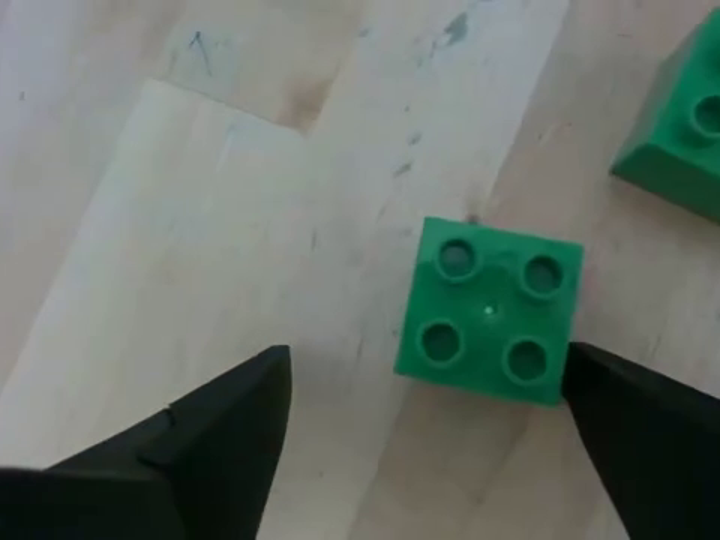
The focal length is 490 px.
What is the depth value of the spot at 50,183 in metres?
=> 0.124m
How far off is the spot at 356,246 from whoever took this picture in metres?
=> 0.112m
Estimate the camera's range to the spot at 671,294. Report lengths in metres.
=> 0.102m
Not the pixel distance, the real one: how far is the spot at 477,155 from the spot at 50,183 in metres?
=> 0.105m
